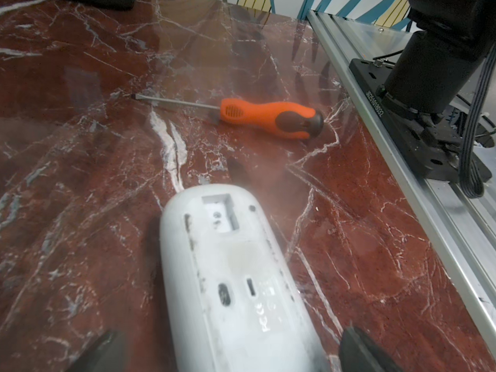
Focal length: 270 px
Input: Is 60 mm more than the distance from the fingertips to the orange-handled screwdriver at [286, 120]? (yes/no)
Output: no
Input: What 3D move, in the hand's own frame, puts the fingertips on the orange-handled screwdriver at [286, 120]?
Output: right 43 mm; up 37 mm; forward 146 mm
